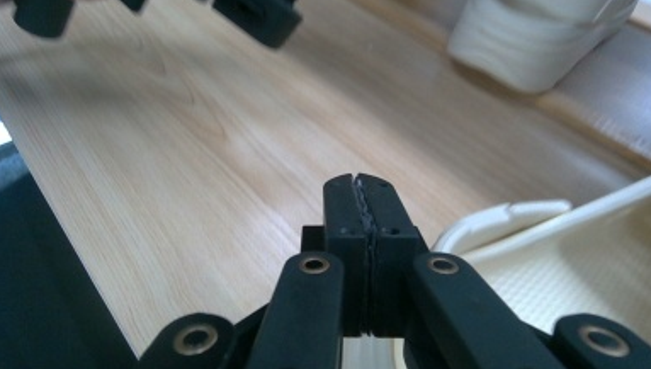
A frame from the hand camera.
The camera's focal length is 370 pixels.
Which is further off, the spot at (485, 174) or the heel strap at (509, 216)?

That's the spot at (485, 174).

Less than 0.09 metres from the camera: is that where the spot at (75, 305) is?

no

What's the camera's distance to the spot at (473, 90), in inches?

I'd estimate 11.3 inches.

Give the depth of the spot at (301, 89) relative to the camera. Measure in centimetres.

27.1 centimetres or so.

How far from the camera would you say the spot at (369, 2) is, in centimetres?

Somewhere near 34.8 centimetres.

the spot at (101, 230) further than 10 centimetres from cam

yes

